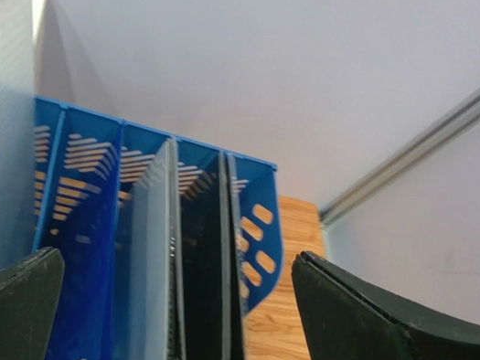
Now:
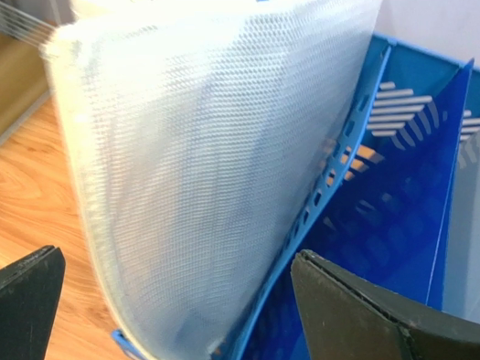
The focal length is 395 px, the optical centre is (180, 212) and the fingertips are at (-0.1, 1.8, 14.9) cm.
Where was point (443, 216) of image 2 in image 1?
[115, 260]
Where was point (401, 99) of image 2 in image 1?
[90, 145]
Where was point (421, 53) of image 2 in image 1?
[90, 114]
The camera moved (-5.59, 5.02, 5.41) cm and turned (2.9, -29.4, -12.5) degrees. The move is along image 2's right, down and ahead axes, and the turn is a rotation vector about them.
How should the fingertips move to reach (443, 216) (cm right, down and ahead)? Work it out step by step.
In image 1: (115, 260)
Lens distortion: small
With the camera's turn undone = (115, 260) rotated by (-2.9, 29.4, 12.5) degrees = (311, 290)
Parallax in x = 311 - 443 = -132 px
Pixels from centre = 311 - 180 = 131 px
Depth = (focal length × move right - pixels from centre × move ahead) / parallax = (395 × (-5.59) - 131 × 5.41) / (-132) = (-2208.05 - 708.71) / (-132) = -2916.76 / (-132) = 22.1 cm
Right of the camera ≈ 14.9 cm
Down from the camera ≈ 0.2 cm
Offset = (right, down, depth) - fingertips = (14.9, 0.2, 22.1) - (-0.1, 1.8, 14.9) = (15.0, -1.6, 7.2) cm
Would closing now pinch that exact spot? no
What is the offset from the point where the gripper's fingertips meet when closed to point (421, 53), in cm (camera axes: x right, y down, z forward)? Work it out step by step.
In image 1: (90, 114)
Lens distortion: small
With the camera's turn undone = (90, 114) rotated by (-2.9, 29.4, 12.5) degrees = (318, 138)
Parallax in x = 318 - 421 = -103 px
Pixels from centre = 318 - 180 = 138 px
Depth = (focal length × move right - pixels from centre × move ahead) / parallax = (395 × (-5.59) - 138 × 5.41) / (-103) = (-2208.05 - 746.58) / (-103) = -2954.63 / (-103) = 28.7 cm
Right of the camera ≈ 17.7 cm
Down from the camera ≈ -11.7 cm
Offset = (right, down, depth) - fingertips = (17.7, -11.7, 28.7) - (-0.1, 1.8, 14.9) = (17.8, -13.5, 13.8) cm
Would closing now pinch that exact spot? no
